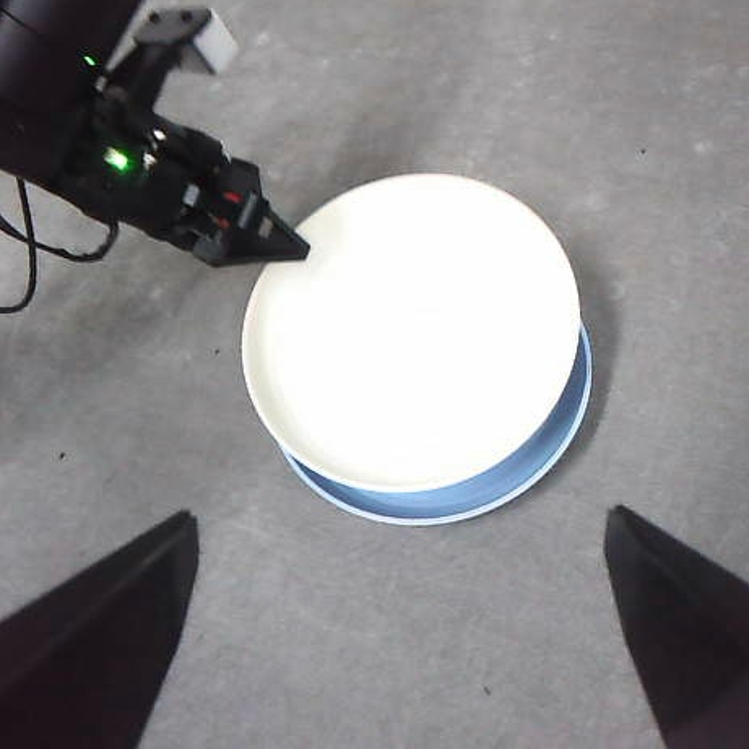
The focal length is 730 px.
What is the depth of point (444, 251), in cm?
43.5
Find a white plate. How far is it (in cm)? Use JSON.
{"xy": [408, 329], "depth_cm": 43.1}
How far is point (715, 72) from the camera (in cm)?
56.5
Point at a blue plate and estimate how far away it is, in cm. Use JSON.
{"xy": [510, 481], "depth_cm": 40.8}
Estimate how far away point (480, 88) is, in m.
0.605
